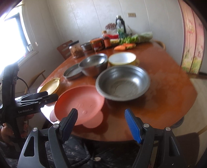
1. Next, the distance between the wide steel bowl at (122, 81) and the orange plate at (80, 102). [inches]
~5.9 inches.
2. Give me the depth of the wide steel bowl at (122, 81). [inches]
~10.0 inches.
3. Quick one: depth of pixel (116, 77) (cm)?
~25.8 centimeters.
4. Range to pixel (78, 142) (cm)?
~25.7 centimeters.
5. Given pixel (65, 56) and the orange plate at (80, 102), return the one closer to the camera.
The orange plate at (80, 102).
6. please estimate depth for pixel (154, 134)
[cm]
~5.9 centimeters.
